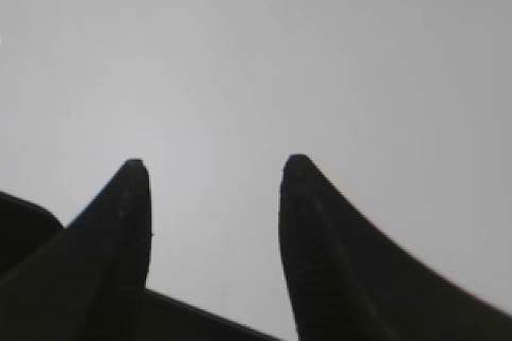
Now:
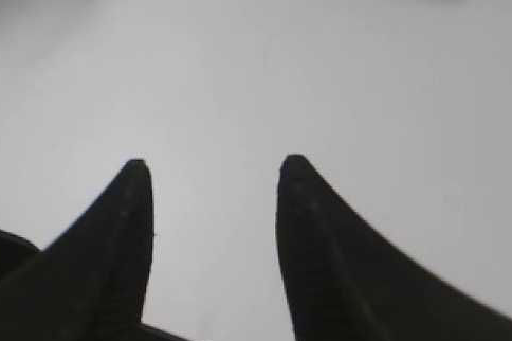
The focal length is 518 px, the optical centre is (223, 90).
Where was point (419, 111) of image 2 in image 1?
[447, 76]
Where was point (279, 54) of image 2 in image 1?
[301, 13]
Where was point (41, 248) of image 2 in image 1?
[58, 214]
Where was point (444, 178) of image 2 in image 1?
[472, 147]
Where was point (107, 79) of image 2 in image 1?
[121, 40]
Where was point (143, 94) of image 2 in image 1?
[158, 56]
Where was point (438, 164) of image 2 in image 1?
[466, 132]
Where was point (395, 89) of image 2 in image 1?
[422, 52]
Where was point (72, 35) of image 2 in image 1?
out of view
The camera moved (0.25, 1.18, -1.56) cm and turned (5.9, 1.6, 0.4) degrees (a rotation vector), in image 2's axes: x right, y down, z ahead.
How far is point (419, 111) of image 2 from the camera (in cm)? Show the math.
In image 1: (447, 76)
Lens distortion: small
With the camera's turn undone = (447, 76) rotated by (-5.9, -1.6, -0.4) degrees = (431, 128)
Shift in y = 128 - 111 = 17 px
Pixels from centre = 128 - 90 = 38 px
Depth = (focal length · move down - pixels from centre · move ahead) / shift = (518 · 1.18 - 38 · (-1.56)) / 17 = (611.24 - (-59.28)) / 17 = 670.52 / 17 = 39.4 cm
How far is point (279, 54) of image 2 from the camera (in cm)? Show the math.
In image 1: (301, 13)
Lens distortion: small
With the camera's turn undone = (301, 13) rotated by (-5.9, -1.6, -0.4) degrees = (285, 67)
Shift in y = 67 - 54 = 13 px
Pixels from centre = 67 - 90 = -23 px
Depth = (focal length · move down - pixels from centre · move ahead) / shift = (518 · 1.18 - (-23) · (-1.56)) / 13 = (611.24 - 35.88) / 13 = 575.36 / 13 = 44.3 cm
